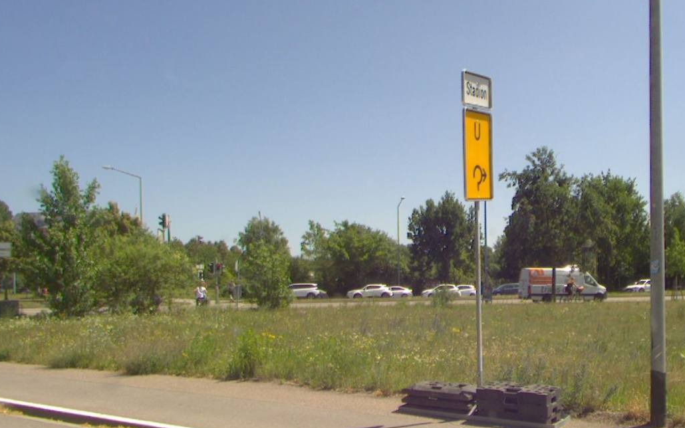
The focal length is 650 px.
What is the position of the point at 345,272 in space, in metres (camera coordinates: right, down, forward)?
(0.43, 6.36, 75.07)

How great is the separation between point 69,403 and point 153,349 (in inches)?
105

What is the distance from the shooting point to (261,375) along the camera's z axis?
9729mm

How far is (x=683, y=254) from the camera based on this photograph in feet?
150

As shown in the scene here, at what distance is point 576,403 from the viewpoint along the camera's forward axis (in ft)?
21.8

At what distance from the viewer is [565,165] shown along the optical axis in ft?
149

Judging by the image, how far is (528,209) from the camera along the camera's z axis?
42.3 metres

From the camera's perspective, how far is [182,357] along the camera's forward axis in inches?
465

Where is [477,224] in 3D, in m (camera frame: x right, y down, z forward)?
(14.96, 1.02, 71.30)

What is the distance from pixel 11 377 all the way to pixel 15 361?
2.62 metres

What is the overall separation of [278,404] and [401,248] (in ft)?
222

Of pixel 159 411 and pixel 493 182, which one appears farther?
pixel 159 411

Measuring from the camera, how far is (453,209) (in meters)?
68.5

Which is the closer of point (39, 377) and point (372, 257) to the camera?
point (39, 377)

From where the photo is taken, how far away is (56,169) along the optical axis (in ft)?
86.8

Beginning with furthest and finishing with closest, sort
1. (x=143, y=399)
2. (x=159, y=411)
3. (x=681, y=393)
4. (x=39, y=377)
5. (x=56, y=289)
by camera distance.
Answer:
(x=56, y=289), (x=39, y=377), (x=143, y=399), (x=159, y=411), (x=681, y=393)

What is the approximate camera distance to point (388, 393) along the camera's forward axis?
810cm

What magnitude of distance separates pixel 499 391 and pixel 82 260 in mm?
22206

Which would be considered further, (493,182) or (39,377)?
(39,377)

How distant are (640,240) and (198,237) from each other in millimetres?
46367

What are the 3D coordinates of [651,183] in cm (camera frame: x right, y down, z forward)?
(300, -31, 606)

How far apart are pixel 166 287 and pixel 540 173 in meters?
26.7

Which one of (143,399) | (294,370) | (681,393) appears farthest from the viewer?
(294,370)
